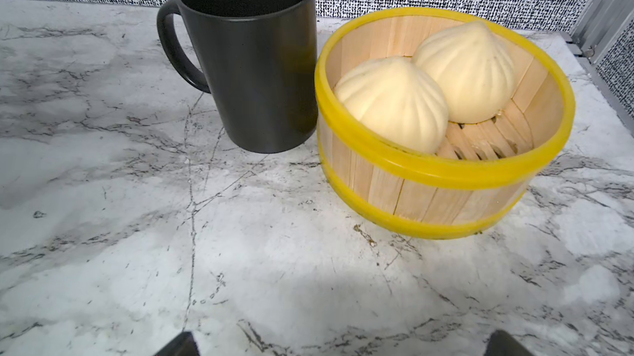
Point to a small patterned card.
small patterned card not visible
What's the approach-axis offset to the black mug from the fingertips? A rough figure will do. Don't use digits.
five inches
How far from the camera would you say the yellow-rimmed wooden steamer basket at x=432, y=168 is? A rough figure will do. Don't use digits.
six inches
